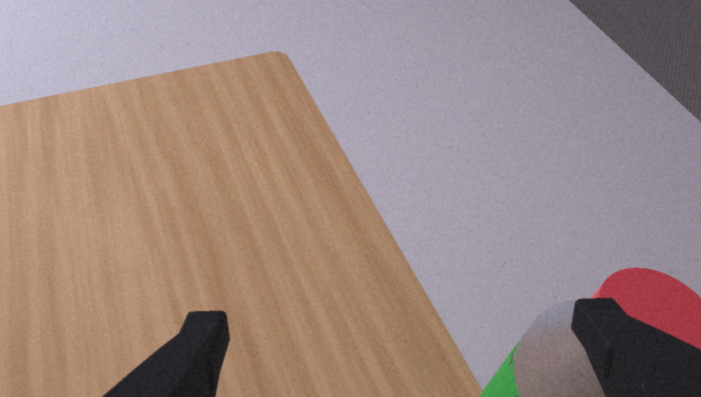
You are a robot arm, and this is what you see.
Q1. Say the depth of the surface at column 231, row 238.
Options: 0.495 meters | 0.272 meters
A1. 0.272 meters

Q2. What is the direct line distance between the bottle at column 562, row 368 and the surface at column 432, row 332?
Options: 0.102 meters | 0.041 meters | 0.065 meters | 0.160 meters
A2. 0.102 meters

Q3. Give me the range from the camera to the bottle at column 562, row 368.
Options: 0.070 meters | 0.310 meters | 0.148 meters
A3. 0.148 meters

